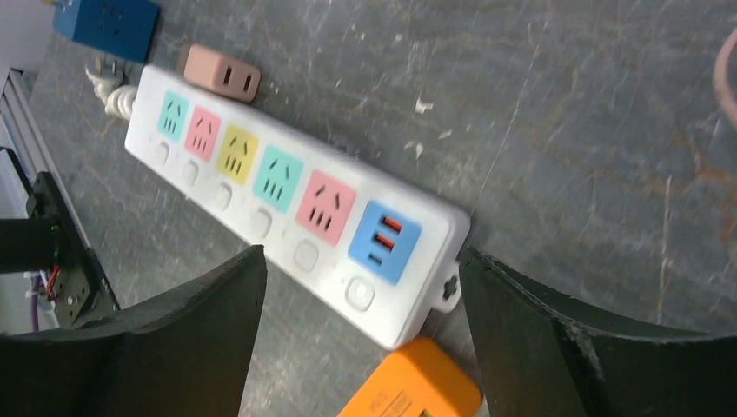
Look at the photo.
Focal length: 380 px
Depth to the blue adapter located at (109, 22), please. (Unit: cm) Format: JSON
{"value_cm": 33.4}
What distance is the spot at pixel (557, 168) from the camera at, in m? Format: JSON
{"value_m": 0.180}
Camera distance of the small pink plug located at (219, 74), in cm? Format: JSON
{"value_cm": 25.5}
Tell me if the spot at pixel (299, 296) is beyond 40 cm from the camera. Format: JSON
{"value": false}
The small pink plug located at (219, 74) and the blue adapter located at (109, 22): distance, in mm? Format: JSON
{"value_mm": 171}
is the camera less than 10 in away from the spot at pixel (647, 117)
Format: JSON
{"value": true}
